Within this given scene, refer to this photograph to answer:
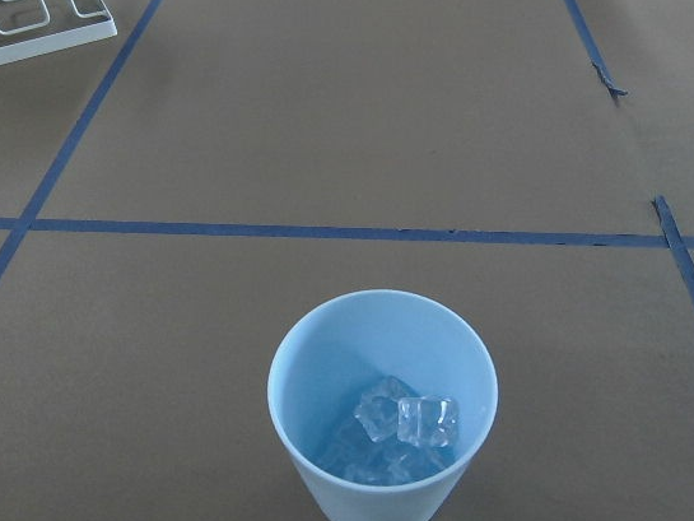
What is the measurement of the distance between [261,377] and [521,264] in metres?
0.163

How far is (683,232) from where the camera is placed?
0.361 meters

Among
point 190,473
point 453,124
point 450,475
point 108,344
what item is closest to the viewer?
point 450,475

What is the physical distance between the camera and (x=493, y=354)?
11.99 inches

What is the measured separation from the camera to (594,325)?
0.315 m

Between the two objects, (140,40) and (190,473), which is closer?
(190,473)

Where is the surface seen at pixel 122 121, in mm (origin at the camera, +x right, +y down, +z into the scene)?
(-167, -104, 447)

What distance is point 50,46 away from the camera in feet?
1.687

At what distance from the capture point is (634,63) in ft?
1.620

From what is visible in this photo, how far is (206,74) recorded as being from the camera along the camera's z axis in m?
0.490

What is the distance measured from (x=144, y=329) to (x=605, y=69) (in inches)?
16.24

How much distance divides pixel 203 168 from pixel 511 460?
0.272 metres

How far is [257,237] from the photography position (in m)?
0.364

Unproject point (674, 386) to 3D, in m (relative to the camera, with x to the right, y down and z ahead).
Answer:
(0.163, 0.063, 0.290)

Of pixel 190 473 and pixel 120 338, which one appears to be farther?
pixel 120 338

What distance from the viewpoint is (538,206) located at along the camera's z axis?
0.378 metres

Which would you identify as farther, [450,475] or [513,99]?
[513,99]

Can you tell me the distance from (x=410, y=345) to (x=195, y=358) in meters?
0.126

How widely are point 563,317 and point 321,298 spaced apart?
13.3cm

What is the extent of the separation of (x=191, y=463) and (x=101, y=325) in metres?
0.099

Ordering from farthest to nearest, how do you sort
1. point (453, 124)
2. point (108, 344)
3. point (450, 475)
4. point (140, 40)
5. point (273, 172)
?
point (140, 40) → point (453, 124) → point (273, 172) → point (108, 344) → point (450, 475)

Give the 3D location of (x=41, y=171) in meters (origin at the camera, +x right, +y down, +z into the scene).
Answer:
(-0.208, -0.061, 0.409)

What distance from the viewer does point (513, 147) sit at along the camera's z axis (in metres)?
0.420
